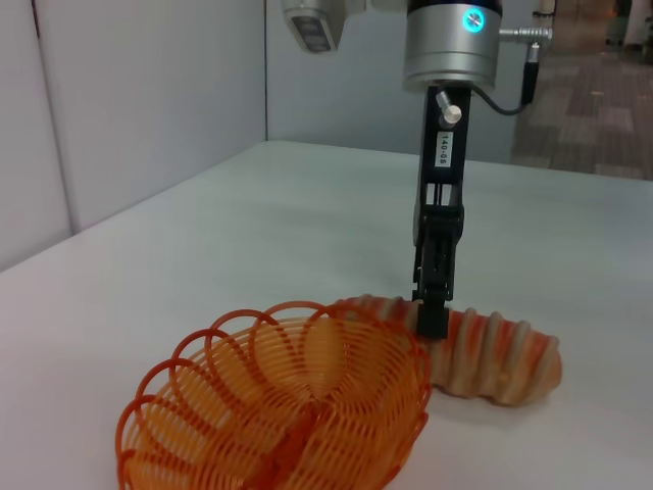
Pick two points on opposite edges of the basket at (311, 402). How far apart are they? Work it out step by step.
True size ≈ 13.7 cm
Opposite edges: (136, 396), (430, 396)
Apparent size = 430 - 136 = 294 px
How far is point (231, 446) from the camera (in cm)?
31.1
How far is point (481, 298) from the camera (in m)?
0.474
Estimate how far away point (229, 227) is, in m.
0.601
